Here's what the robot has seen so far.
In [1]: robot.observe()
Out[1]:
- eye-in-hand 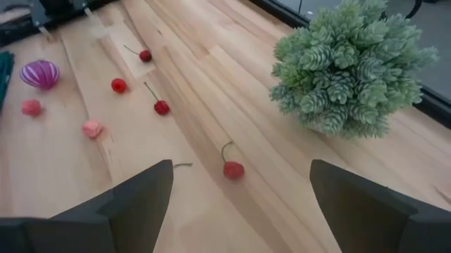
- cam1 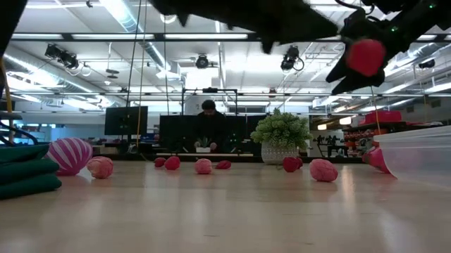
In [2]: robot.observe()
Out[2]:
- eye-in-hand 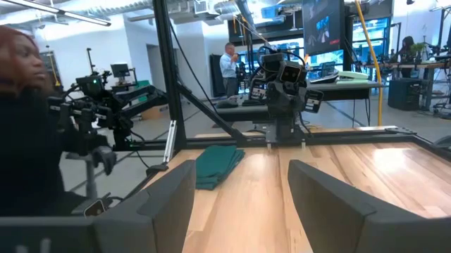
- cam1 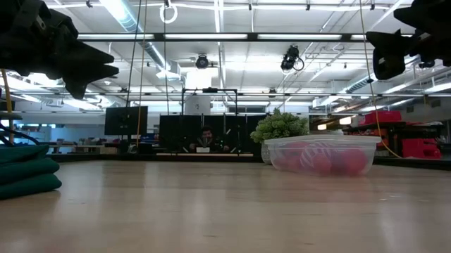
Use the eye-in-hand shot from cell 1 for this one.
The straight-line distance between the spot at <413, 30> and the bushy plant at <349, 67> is 65 millimetres.
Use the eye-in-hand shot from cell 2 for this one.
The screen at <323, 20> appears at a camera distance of 1204 millimetres.
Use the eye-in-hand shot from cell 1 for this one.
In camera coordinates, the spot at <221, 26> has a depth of 457 millimetres.
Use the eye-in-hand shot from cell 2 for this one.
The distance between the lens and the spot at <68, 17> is 4734 millimetres.
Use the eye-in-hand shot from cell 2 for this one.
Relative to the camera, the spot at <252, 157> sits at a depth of 675 millimetres.
